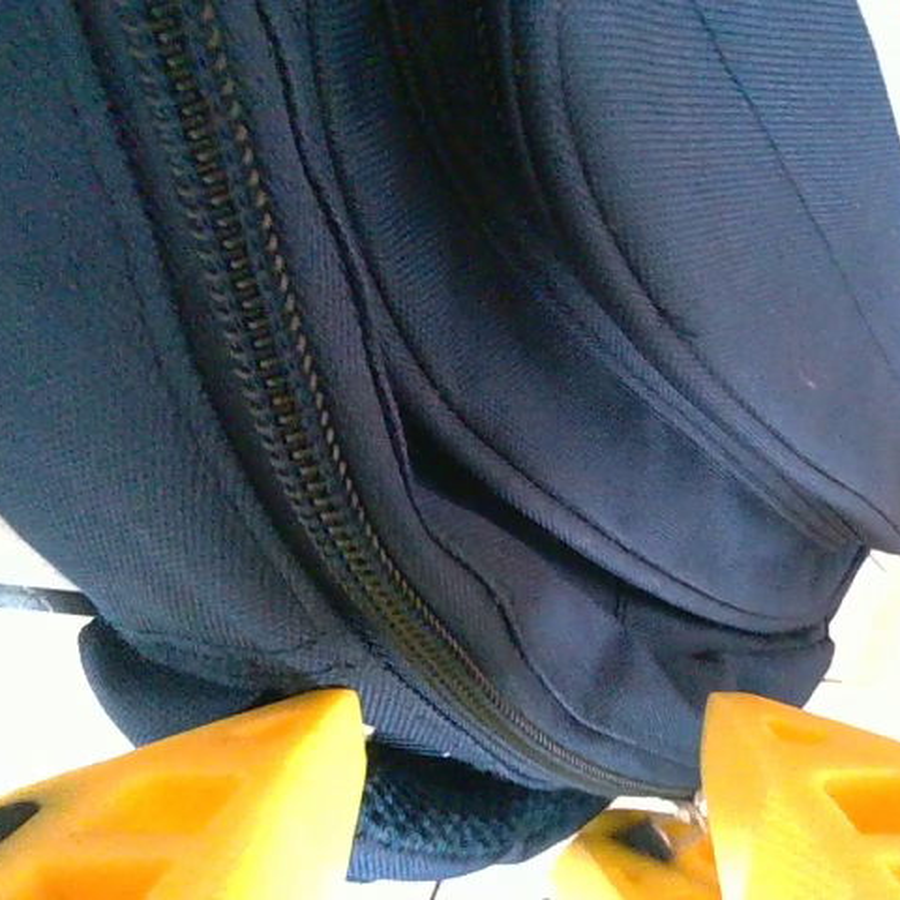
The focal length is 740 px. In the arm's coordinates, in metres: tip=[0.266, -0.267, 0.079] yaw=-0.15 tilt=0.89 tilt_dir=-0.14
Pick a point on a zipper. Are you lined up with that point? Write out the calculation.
Zipper: at (246, 291)
Where the gripper would land if lowered straight down: (467, 682)
Gap right in the picture ≈ -0.015 m
Gap up in the picture ≈ 0.053 m
Picture right, in the arm's axes = (cos(yaw), sin(yaw)) = (cos(-0.15), sin(-0.15)) = (0.989, -0.149)
Picture up, in the arm's axes = (-sin(yaw), cos(yaw)) = (0.149, 0.989)
Move = gap right × picture right + gap up × picture up = -0.015 × (0.989, -0.149) + 0.053 × (0.149, 0.989) = (-0.007, 0.055) m
Target = tip + move = (0.266, -0.267) + (-0.007, 0.055) = (0.259, -0.212) m
Length of the move = √((-0.007)² + 0.055²) = 0.055 m
Lined up (within 0.02 m)? 0.055 ≥ 0.02, so no
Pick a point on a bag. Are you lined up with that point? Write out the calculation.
Bag: at (486, 364)
Where the gripper would land if lowered straight down: (467, 682)
Gap right in the picture ≈ 0.020 m
Gap up in the picture ≈ 0.037 m
Picture right, in the arm's axes = (cos(yaw), sin(yaw)) = (cos(-0.15), sin(-0.15)) = (0.989, -0.149)
Picture up, in the arm's axes = (-sin(yaw), cos(yaw)) = (0.149, 0.989)
Move = gap right × picture right + gap up × picture up = 0.020 × (0.989, -0.149) + 0.037 × (0.149, 0.989) = (0.025, 0.034) m
Target = tip + move = (0.266, -0.267) + (0.025, 0.034) = (0.291, -0.233) m
Length of the move = √(0.025² + 0.034²) = 0.042 m
Lined up (within 0.02 m)? 0.042 ≥ 0.02, so no
